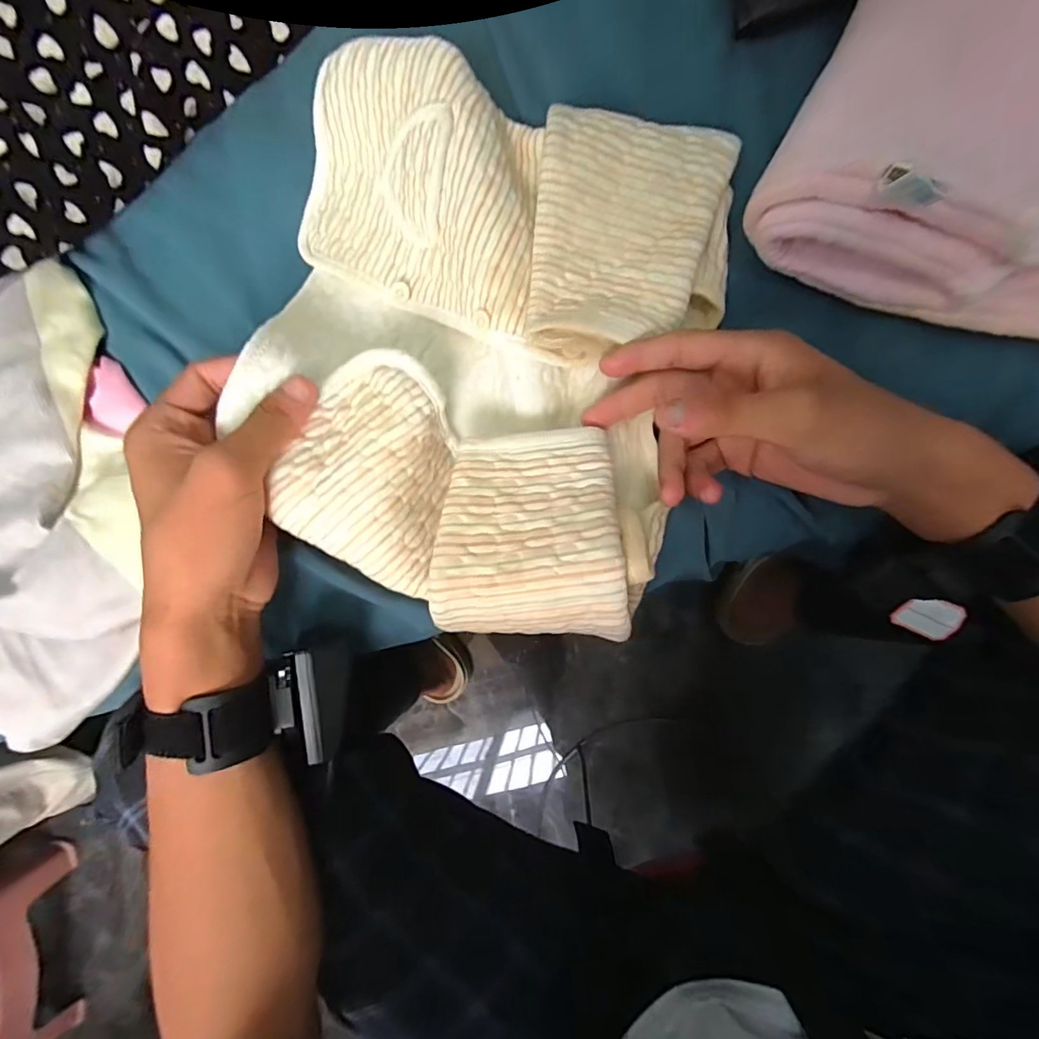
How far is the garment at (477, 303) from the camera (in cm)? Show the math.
Opposite edges: (598, 109), (439, 629)
Real size ≈ 29.7 cm
Apparent size = √((598 - 439)² + (629 - 109)²) = 544 px
Focal length ≈ 500 px
Distance = focal length × real size / apparent size = 500 × 29.7 / 544 = 27.3 cm
